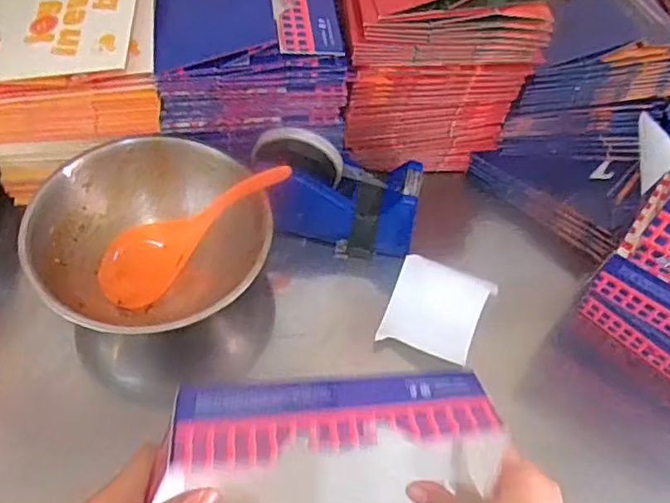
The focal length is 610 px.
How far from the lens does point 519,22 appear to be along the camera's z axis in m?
0.51

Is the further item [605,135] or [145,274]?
[605,135]

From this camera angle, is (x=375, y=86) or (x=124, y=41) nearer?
(x=124, y=41)

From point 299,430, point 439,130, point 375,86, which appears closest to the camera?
point 299,430

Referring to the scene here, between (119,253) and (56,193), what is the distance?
7.2 centimetres

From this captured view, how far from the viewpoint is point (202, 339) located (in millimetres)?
584

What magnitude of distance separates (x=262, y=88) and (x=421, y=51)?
142mm

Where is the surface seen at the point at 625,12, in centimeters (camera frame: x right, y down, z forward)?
(27.5, -22.7, 57.6)

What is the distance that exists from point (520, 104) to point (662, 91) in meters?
0.15

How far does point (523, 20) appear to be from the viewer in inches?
20.14

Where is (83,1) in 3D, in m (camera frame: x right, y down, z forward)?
(-0.216, -0.215, 0.521)

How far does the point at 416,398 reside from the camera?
0.35 meters

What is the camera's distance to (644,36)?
1.859 feet

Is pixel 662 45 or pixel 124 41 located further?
pixel 662 45

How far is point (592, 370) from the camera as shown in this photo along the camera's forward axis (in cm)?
60.4

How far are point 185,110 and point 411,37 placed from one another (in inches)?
8.15

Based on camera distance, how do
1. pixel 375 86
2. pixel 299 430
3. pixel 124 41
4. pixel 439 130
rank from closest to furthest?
pixel 299 430 → pixel 124 41 → pixel 375 86 → pixel 439 130

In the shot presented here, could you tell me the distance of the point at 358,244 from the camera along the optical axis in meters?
0.57

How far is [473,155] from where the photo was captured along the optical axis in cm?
63.6

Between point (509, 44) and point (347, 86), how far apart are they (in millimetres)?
145

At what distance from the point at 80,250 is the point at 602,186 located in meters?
0.51

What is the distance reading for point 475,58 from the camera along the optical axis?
53.9 cm

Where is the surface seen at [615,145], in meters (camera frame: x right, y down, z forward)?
(0.288, -0.108, 0.625)
